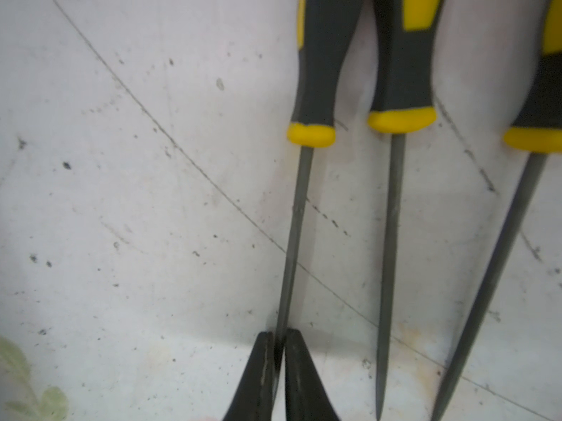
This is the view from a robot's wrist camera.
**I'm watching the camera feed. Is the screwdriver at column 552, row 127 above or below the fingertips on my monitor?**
above

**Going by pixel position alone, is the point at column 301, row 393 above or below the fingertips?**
below

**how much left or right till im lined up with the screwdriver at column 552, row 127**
right: 7.0 cm

